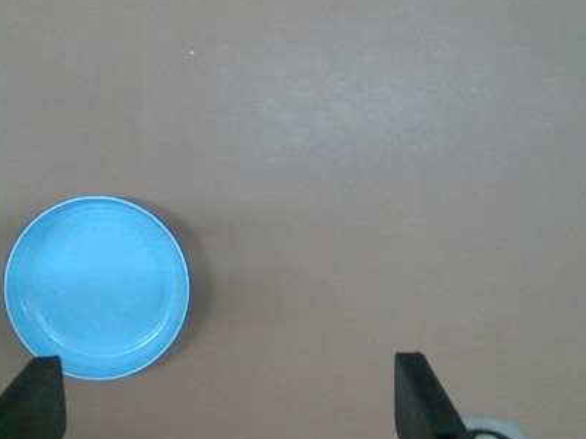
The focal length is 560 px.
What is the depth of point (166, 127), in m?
0.617
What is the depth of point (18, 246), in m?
0.592
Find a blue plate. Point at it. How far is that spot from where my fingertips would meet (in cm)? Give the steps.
Where the fingertips would meet: pixel (229, 364), depth ≈ 16.4 cm
Blue plate: pixel (96, 274), depth ≈ 61.3 cm
Forward = object depth - fingertip depth = 61.3 - 16.4 = 44.9 cm
Right of the fingertips ≈ -17.5 cm
Down from the fingertips ≈ 6.5 cm
Distance = √(forward² + right² + down²) = √(44.9² + (-17.5)² + 6.5²) = 48.6 cm
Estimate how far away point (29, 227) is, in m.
0.589
